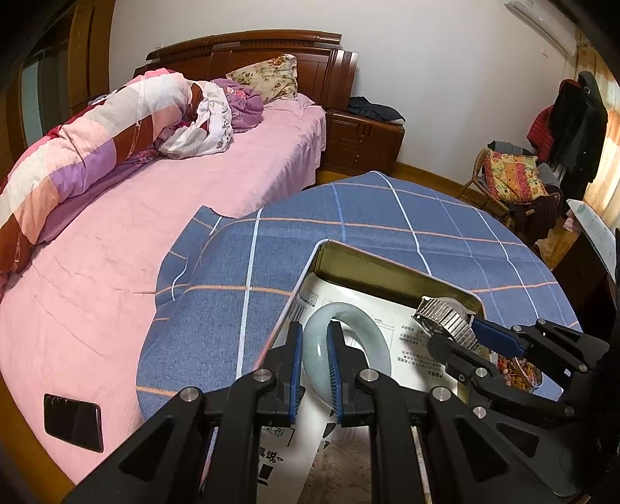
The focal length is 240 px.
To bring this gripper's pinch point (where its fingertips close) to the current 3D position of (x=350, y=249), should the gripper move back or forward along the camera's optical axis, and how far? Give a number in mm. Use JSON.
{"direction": "forward", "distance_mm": 50}

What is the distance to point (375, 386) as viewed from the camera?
70 mm

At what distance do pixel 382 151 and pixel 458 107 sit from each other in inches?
34.48

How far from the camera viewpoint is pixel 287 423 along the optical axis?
0.205 ft

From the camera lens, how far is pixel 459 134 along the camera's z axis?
1.51 metres

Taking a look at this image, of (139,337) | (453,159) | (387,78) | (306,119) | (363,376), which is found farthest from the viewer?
(453,159)

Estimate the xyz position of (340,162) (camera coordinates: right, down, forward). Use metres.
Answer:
(0.198, -0.737, 1.557)

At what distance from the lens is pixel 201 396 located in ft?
0.21

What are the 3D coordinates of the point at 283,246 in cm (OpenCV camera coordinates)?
(-2.8, -2.0, 22.3)

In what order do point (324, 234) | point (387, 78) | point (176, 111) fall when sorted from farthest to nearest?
point (387, 78), point (176, 111), point (324, 234)

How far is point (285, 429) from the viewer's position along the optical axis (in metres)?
0.12

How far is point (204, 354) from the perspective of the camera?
146mm

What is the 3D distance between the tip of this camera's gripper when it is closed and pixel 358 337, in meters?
0.05

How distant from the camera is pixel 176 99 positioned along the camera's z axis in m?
0.57

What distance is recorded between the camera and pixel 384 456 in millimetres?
42

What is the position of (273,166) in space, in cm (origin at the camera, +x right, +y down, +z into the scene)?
(-12.2, -31.3, 69.0)

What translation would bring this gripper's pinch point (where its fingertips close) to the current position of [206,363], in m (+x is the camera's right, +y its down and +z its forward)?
(-0.072, 0.030, 0.012)

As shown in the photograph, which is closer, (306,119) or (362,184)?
(362,184)

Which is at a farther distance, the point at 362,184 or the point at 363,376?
the point at 362,184

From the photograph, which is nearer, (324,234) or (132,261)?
(324,234)

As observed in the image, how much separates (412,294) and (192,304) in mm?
181

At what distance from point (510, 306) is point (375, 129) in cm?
148.6

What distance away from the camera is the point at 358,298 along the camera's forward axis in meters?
0.20

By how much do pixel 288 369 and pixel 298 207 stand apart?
0.22 meters

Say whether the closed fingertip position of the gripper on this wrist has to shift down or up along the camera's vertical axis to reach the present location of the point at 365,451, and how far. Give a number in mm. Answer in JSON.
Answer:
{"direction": "down", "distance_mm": 83}

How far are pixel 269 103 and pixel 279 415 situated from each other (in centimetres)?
157.3

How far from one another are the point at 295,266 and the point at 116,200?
24.29 inches
